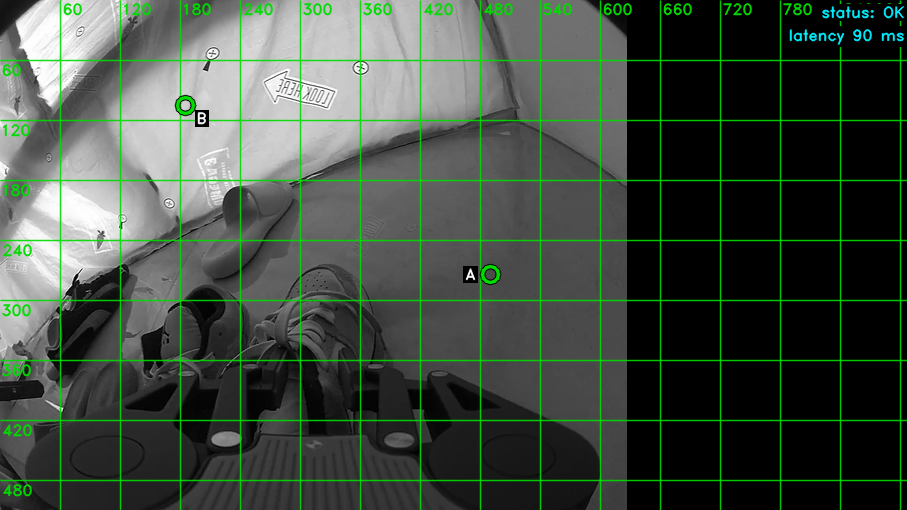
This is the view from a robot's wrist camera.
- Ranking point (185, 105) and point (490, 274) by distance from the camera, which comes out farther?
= point (185, 105)
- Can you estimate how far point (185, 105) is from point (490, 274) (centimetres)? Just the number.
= 63.3
